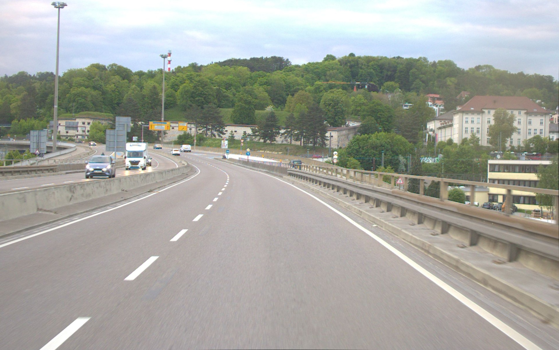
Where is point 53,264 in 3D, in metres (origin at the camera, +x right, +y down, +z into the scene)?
(-3.19, 1.31, 14.19)

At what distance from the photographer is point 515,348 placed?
26.3 ft

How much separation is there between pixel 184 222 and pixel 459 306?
44.6 ft

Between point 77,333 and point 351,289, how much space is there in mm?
3957

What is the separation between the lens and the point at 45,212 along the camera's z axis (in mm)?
24752

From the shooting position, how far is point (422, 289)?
38.3ft

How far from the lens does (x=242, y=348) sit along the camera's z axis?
8.00m

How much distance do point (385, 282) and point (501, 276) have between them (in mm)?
1510

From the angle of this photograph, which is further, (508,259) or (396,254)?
(396,254)

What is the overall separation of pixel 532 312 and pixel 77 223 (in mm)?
14936

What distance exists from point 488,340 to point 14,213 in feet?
50.9

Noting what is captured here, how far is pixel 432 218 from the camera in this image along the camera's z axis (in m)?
20.3

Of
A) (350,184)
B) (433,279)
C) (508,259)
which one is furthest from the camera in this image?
(350,184)

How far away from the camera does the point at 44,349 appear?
7.81m

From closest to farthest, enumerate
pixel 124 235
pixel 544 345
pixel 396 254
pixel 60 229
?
pixel 544 345, pixel 396 254, pixel 124 235, pixel 60 229

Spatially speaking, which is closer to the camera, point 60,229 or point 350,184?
point 60,229

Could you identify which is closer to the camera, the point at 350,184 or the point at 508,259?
the point at 508,259

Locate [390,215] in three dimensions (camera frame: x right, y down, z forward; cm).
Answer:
(265, 103, 2351)

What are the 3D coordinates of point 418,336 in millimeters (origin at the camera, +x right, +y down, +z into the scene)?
(1217, 1414, 8634)

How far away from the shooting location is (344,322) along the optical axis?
920 centimetres

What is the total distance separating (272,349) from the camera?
25.9 feet

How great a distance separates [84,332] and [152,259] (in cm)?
634

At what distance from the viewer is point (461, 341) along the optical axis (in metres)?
8.37
